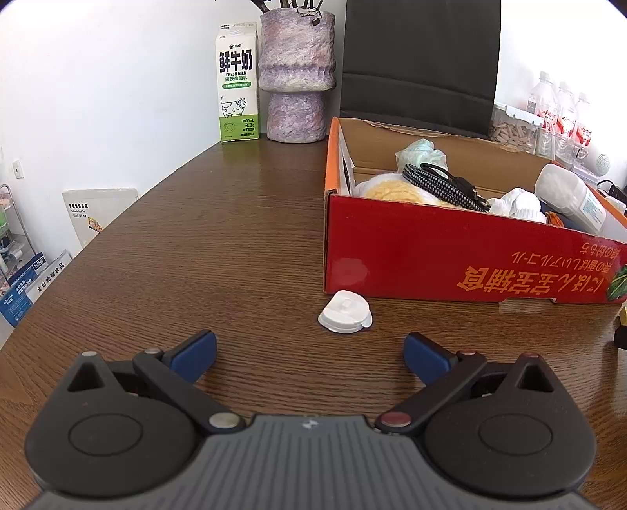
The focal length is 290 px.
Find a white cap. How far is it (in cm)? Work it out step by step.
Pixel: (347, 312)
Edge pixels: (336, 332), (361, 296)
Span in pixels = √((361 − 336)² + (332 − 296)²) = 44 px
True span ≈ 2.7 cm
Distance = focal length × true span / span in pixels = 290 × 2.7 / 44 = 17.8 cm
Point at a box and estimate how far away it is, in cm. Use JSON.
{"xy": [382, 248], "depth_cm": 16.0}
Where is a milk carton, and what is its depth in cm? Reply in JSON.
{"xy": [236, 43], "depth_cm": 39.2}
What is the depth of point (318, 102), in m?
0.450
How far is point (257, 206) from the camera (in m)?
0.291
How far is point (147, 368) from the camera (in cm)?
7.9
